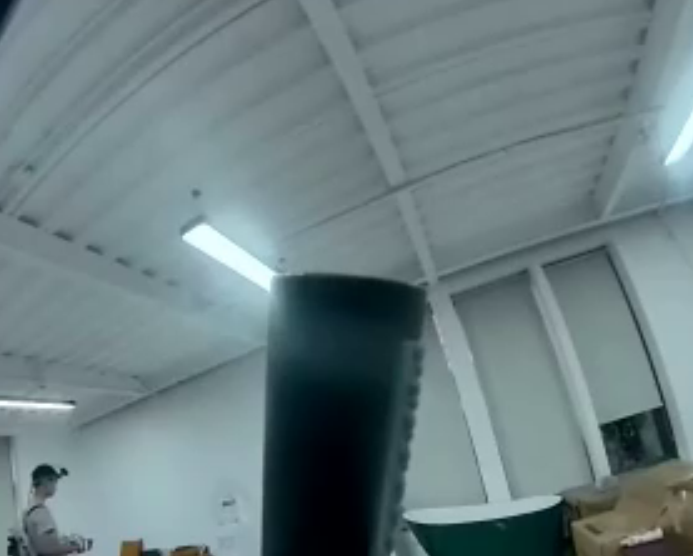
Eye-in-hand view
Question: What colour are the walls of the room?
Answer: The walls are white.

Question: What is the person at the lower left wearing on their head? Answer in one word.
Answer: Cap

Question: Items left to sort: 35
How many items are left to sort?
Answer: There are 35 items left to sort.

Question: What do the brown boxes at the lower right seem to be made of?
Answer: Cardboard

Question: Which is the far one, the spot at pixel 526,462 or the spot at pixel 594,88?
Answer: The spot at pixel 526,462.

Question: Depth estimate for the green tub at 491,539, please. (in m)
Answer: 2.30 m.

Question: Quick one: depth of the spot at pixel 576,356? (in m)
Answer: 3.27 m.

